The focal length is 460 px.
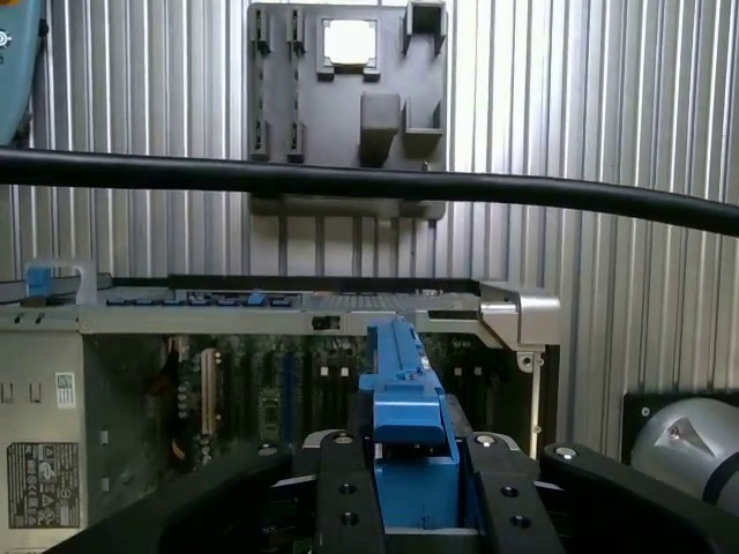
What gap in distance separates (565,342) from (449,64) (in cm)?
32.4

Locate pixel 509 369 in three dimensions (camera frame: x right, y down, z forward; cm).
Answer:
(12.4, 7.7, 39.9)

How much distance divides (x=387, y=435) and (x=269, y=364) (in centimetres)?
38.2

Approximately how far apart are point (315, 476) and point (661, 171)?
0.536m

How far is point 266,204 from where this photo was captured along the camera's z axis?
0.479m

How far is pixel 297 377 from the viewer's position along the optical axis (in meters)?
0.475

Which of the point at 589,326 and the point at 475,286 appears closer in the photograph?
the point at 475,286

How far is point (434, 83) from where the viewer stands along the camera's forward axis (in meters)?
0.469

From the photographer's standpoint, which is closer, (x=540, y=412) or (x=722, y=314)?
(x=540, y=412)

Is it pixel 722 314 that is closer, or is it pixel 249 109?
pixel 249 109

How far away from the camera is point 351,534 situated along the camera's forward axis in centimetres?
7.3

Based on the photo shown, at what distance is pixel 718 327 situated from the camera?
1.653 ft

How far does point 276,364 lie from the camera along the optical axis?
47.5 cm

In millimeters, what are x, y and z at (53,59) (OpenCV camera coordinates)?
(-324, -229, 461)

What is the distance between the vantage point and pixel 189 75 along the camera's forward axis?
468mm

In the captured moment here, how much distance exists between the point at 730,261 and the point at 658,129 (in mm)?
167

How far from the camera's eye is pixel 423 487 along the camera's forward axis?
108mm
